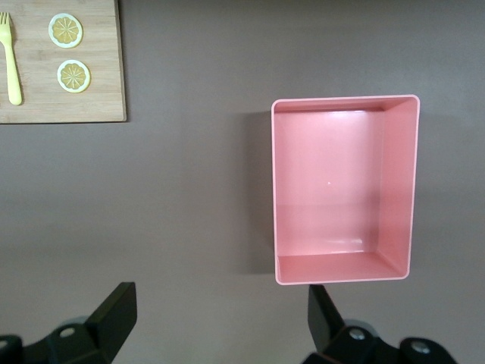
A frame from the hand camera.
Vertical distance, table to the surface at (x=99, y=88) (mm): 15
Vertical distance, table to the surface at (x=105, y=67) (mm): 16
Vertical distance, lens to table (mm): 584
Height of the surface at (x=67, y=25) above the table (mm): 17
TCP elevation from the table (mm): 432
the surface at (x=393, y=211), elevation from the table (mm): 40
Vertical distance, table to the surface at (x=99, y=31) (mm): 16
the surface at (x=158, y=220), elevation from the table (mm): 0
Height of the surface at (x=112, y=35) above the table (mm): 16
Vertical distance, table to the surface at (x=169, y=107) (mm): 0
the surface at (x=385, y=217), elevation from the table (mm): 18
